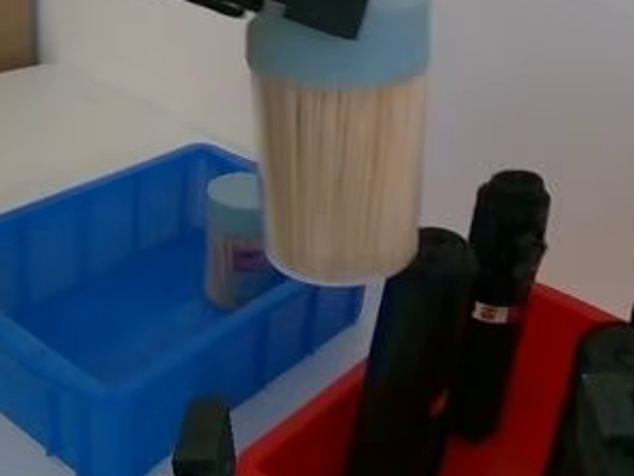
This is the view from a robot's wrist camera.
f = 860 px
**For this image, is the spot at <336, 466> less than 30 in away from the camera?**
Yes

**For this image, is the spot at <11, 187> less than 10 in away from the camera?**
No

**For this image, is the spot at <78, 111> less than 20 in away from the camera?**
No

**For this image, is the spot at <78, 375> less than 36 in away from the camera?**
Yes

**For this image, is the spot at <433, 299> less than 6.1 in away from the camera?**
No

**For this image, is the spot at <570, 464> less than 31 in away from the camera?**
Yes

